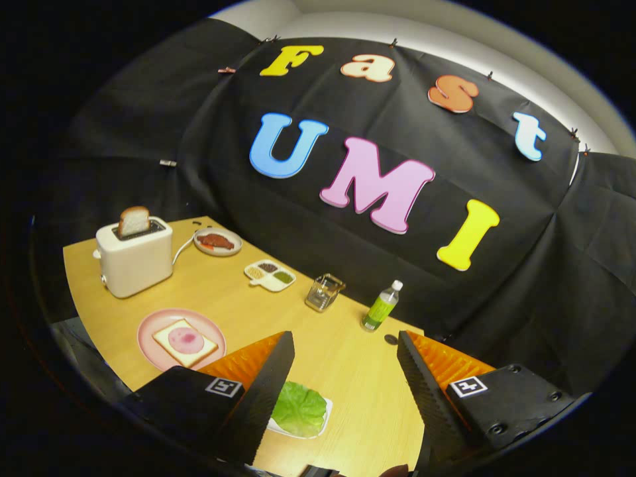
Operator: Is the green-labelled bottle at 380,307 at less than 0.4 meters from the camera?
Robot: No.
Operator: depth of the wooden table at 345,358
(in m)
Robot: Roughly 0.470 meters.
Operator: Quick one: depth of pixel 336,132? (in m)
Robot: Roughly 0.732 meters.
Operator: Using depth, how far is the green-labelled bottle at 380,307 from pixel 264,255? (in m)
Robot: Roughly 0.521 meters.
